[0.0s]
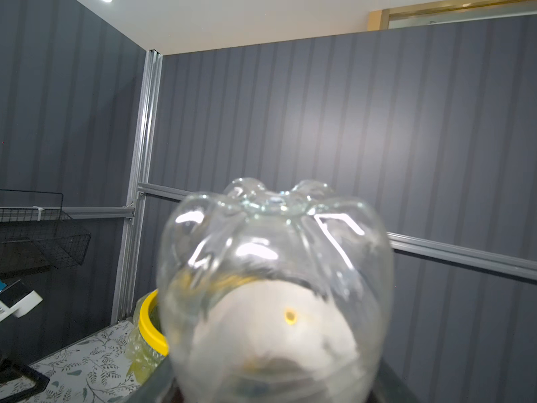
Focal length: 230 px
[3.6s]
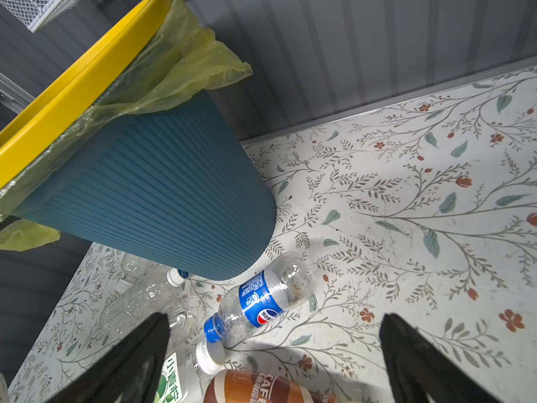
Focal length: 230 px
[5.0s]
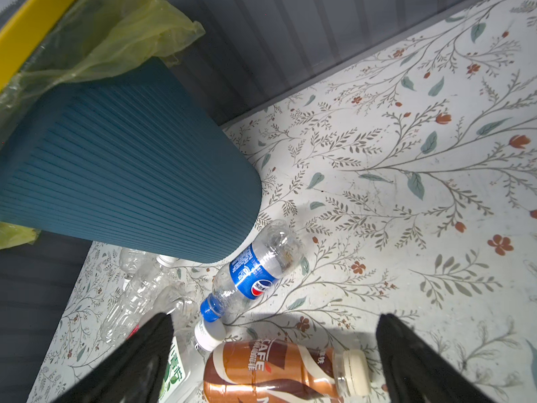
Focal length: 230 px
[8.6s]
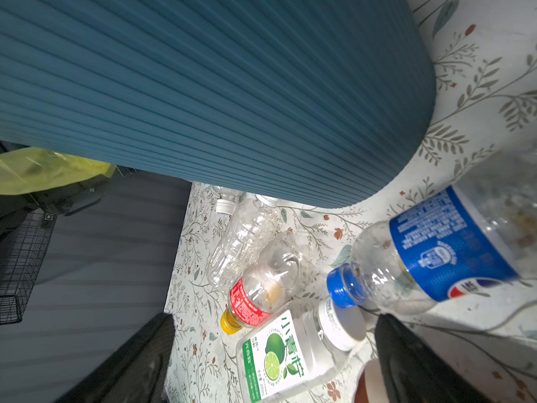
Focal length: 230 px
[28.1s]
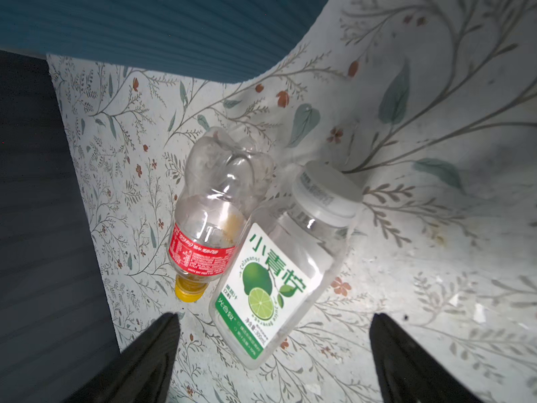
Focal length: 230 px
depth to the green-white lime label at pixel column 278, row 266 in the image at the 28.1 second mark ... 14 centimetres
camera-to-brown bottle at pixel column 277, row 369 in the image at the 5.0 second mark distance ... 22 centimetres
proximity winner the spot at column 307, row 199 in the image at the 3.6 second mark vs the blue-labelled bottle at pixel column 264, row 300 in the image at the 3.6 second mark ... The blue-labelled bottle at pixel column 264, row 300 in the image at the 3.6 second mark
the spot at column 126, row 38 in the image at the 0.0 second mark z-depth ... 77 centimetres
